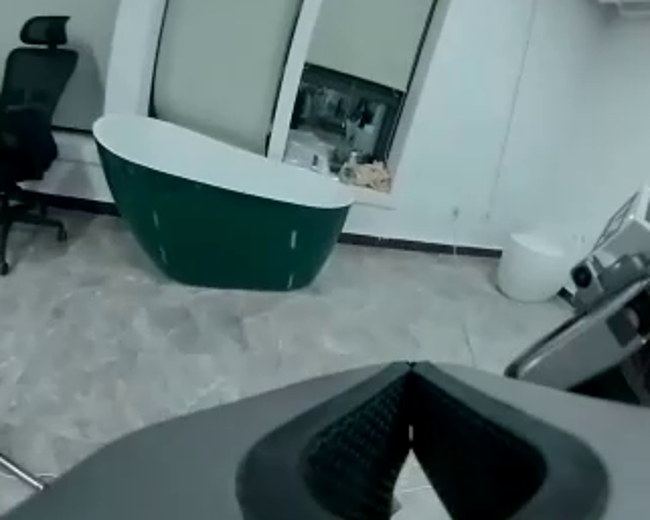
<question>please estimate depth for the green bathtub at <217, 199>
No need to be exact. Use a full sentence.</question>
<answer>The picture puts the green bathtub at <217, 199> at a depth of 1.2 m.</answer>
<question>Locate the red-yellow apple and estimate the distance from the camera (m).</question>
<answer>I'd need a view that shows the red-yellow apple, and this one doesn't.</answer>
